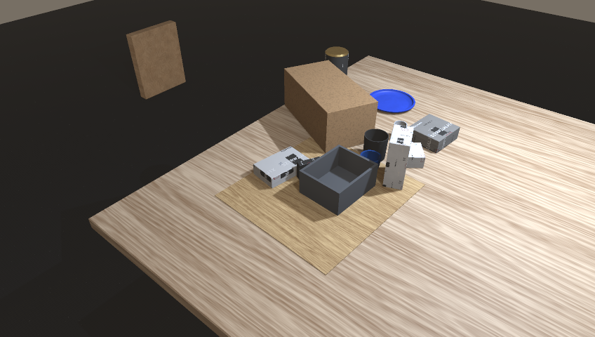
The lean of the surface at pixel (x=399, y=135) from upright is 90°.
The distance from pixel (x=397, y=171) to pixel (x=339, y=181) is 12.4 centimetres.
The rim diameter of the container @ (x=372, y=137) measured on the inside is 5.2 centimetres.
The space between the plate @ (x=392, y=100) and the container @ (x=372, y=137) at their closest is 17.5 centimetres.
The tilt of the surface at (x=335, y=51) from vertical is 89°.
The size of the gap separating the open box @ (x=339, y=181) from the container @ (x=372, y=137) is 5.9 centimetres.
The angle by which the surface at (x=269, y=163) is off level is 0°.
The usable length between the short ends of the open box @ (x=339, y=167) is 11.8 centimetres.
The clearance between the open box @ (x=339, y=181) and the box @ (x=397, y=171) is 1.5 centimetres.
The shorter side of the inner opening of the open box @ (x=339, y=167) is 9.4 centimetres.
